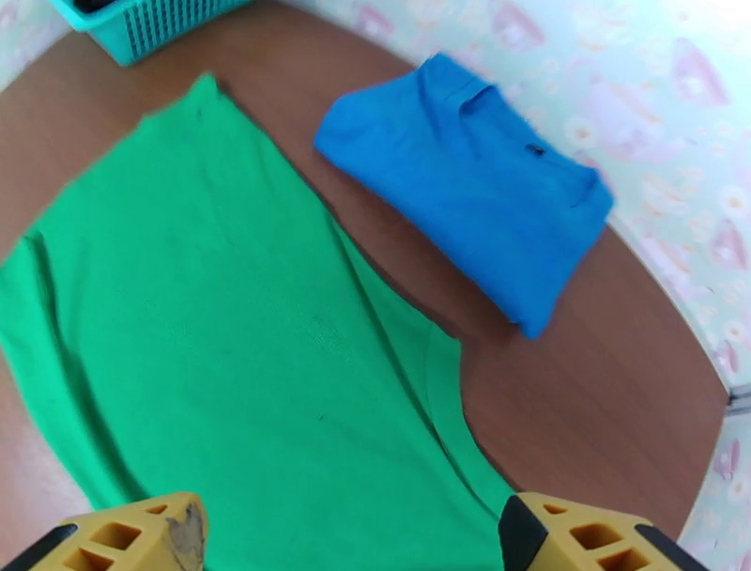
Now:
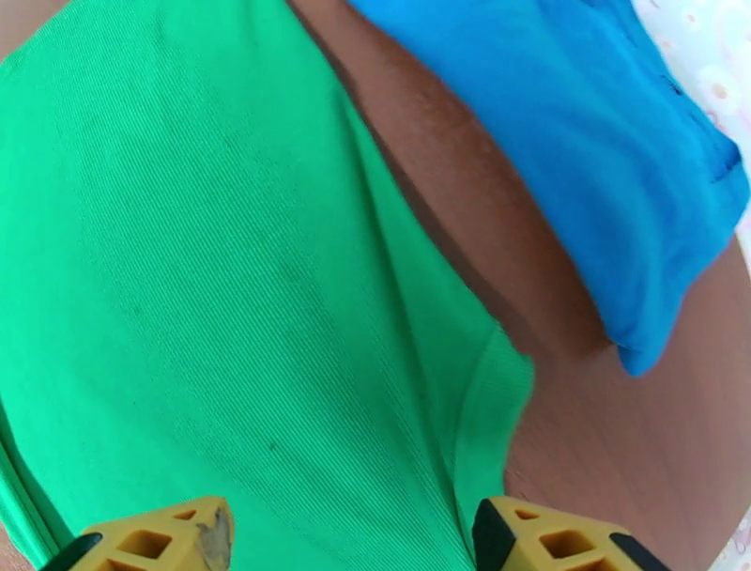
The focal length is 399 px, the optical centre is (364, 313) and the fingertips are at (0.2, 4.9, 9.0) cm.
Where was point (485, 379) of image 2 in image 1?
[434, 354]
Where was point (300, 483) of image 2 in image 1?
[341, 438]
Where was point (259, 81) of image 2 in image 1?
[280, 212]
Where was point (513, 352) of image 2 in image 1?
[446, 336]
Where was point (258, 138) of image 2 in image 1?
[287, 246]
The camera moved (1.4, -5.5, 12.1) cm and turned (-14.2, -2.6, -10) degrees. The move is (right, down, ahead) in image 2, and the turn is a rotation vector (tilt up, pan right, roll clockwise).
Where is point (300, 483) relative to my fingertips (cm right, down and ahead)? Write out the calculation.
Same point in image 1: (341, 438)
Lens distortion: small
Corrected for the turn = (341, 438) rotated by (14.2, 2.6, 10) degrees = (348, 332)
Disparity in y = 332 - 483 = -151 px
Pixels from centre = 332 - 313 = 19 px
Depth = (focal length * move down - pixels from centre * move ahead) / disparity = (399 * (-5.5) - 19 * 12.1) / (-151) = (-2194.5 - 229.9) / (-151) = -2424.4 / (-151) = 16.1 cm
Right of the camera: about -2.8 cm
Down from the camera: about 7.4 cm
From the fingertips = (right, down, depth) - fingertips = (-2.8, 7.4, 16.1) - (0.2, 4.9, 9.0) = (-3.0, 2.5, 7.1) cm
Would the fingertips close on that exact spot? no
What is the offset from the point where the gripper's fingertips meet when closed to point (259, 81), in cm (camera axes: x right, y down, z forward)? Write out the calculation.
Same point in image 1: (280, 212)
Lens distortion: too large to triangulate
Depth by eye: about 14.5 cm
Right of the camera: about -4.6 cm
Down from the camera: about -10.1 cm
From the fingertips = (right, down, depth) - fingertips = (-4.6, -10.1, 14.5) - (0.2, 4.9, 9.0) = (-4.8, -15.0, 5.5) cm
Would the fingertips close on that exact spot? no
